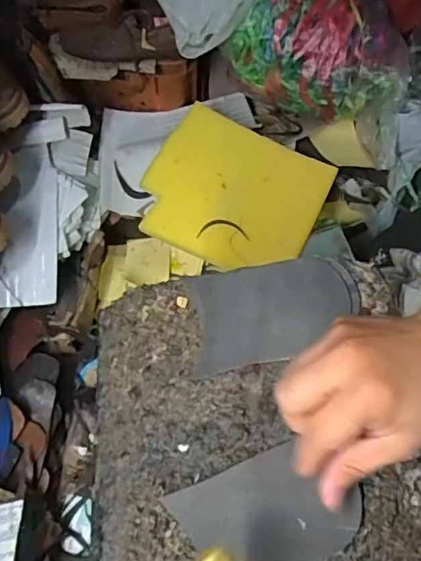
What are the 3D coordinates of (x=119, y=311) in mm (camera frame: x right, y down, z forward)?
(-77, 26, 468)

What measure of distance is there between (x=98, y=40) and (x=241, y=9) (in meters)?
0.238

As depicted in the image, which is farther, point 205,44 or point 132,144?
point 132,144

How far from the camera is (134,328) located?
45.9cm

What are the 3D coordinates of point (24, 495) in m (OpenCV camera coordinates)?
(-0.256, 0.295, 0.795)

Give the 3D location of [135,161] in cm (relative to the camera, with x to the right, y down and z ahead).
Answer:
(-13.4, -21.3, 94.9)

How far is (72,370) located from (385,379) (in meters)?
0.702

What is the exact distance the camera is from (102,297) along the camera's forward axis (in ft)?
3.207

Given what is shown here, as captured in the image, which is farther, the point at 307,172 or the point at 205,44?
the point at 307,172

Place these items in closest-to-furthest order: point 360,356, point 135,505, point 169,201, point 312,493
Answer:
point 360,356, point 312,493, point 135,505, point 169,201

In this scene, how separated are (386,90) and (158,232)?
41.3 centimetres

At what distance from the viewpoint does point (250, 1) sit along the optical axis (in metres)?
0.744

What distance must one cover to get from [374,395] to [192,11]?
25.24 inches

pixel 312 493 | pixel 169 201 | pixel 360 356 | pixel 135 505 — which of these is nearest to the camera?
pixel 360 356

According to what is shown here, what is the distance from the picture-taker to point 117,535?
409 mm

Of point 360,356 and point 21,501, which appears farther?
point 21,501

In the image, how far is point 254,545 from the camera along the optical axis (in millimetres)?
370

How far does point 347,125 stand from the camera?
0.899 metres

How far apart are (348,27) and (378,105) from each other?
0.413ft

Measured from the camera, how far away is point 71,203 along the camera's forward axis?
2.749ft

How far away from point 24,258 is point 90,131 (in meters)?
0.240

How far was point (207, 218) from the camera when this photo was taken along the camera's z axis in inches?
32.55

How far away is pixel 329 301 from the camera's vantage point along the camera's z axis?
408mm
